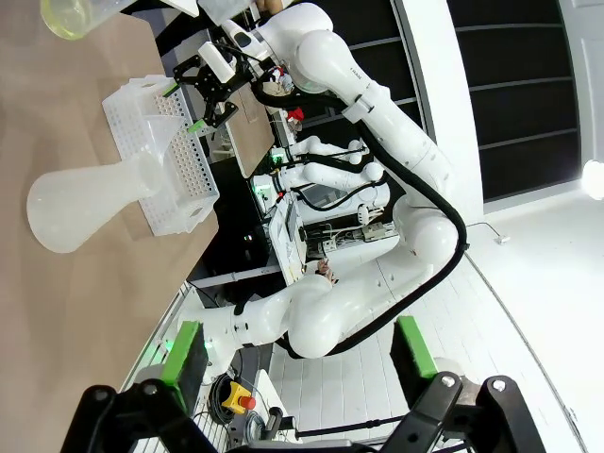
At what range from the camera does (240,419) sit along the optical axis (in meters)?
0.913

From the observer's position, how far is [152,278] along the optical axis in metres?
0.550

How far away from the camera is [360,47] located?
12.562 feet

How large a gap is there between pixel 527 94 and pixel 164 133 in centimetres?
504.4

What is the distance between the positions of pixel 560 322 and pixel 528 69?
11.187ft

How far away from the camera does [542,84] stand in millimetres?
3731

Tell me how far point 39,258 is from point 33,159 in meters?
0.124

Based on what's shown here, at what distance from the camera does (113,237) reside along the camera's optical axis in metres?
0.471

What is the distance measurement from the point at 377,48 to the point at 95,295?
14.351ft

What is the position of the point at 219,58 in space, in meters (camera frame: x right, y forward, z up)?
(-0.129, 0.484, 0.275)

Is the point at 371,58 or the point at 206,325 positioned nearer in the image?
the point at 206,325

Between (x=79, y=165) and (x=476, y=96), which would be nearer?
(x=79, y=165)

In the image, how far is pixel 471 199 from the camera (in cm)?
452.5

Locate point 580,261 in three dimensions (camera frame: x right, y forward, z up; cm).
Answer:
(332.4, 307.1, -34.6)

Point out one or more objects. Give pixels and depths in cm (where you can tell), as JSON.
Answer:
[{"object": "flask", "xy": [86, 203], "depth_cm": 31.1}, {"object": "liquid", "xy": [66, 14]}]

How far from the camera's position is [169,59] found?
9.591 ft

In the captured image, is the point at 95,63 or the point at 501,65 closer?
the point at 95,63

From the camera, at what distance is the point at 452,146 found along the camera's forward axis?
417.1cm
